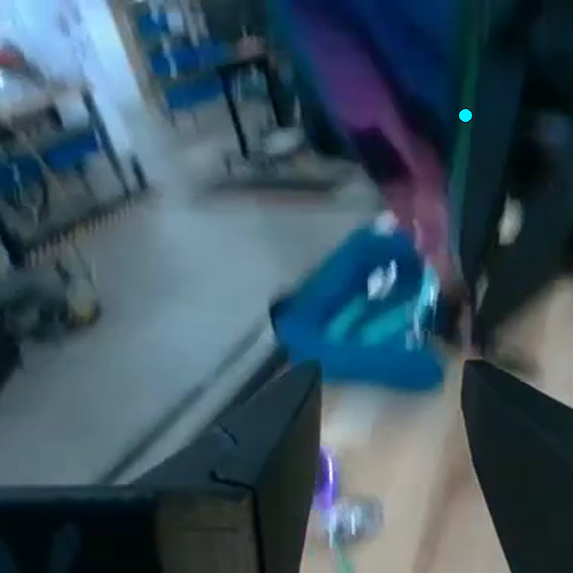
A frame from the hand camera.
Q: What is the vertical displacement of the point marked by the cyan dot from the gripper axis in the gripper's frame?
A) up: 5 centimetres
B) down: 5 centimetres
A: A
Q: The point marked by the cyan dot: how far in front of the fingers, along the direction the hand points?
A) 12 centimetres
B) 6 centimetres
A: B
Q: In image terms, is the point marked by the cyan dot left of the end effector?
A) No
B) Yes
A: A
